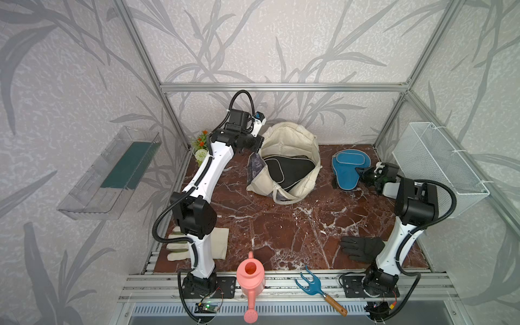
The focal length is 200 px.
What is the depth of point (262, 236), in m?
0.88
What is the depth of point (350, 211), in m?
0.96
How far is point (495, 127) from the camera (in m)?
0.61
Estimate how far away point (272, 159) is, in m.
0.97
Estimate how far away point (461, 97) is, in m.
0.72
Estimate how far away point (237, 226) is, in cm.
90.7
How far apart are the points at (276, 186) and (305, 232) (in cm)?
28.0
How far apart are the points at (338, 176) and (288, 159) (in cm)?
29.1
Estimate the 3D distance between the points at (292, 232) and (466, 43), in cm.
96.1
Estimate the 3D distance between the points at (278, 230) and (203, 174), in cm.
50.9
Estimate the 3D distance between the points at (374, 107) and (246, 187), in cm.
81.5
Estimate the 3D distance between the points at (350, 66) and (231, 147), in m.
0.70
